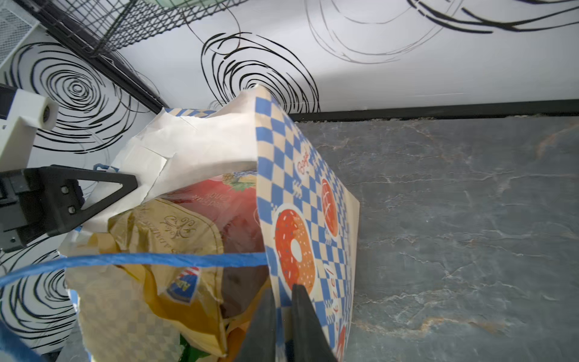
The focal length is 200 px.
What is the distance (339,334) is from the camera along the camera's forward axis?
0.138m

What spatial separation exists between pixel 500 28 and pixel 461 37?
0.038 meters

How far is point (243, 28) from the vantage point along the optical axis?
0.384 metres

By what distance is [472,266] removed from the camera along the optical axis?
10.06 inches

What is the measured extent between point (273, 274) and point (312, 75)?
416 mm

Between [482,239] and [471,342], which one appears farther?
[482,239]

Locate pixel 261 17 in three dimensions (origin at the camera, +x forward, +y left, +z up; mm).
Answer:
(354, 39, 266)

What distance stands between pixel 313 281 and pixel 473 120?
1.236 ft

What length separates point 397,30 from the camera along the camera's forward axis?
0.977ft

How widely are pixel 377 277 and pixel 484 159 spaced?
8.78 inches

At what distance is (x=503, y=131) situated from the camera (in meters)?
0.297

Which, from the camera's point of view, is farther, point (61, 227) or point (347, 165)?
point (347, 165)

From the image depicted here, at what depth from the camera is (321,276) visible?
126 mm

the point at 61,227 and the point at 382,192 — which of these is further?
the point at 382,192

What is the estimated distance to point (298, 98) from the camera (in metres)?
0.485

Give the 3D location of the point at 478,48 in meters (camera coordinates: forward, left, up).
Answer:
(0.281, -0.271, 0.171)

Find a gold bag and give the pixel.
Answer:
(163, 228)

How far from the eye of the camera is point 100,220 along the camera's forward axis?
254 millimetres
